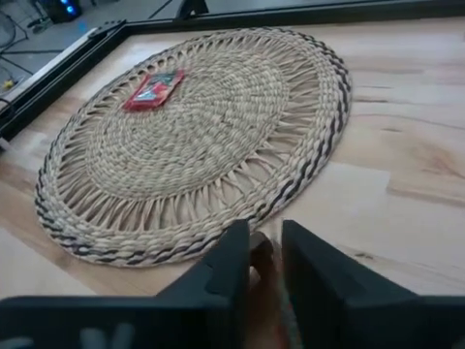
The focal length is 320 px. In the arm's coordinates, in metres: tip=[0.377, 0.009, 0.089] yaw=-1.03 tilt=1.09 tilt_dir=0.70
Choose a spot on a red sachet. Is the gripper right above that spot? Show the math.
Red sachet: at (158, 85)
Spot straight below the gripper: (303, 318)
Offset right in the image ≈ -0.144 m
Offset up in the image ≈ 0.299 m
Image right, in the arm's axes = (cos(yaw), sin(yaw)) = (cos(-1.03), sin(-1.03)) = (0.515, -0.857)
Image up, in the arm's axes = (-sin(yaw), cos(yaw)) = (0.857, 0.515)
Move = offset right × image right + offset up × image up = -0.144 × (0.515, -0.857) + 0.299 × (0.857, 0.515) = (0.182, 0.277) m
Target = tip + move = (0.377, 0.009) + (0.182, 0.277) = (0.559, 0.286) m
Distance to move = √(0.182² + 0.277²) = 0.331 m
Lined up (within 0.02 m)? 0.331 ≥ 0.02, so no
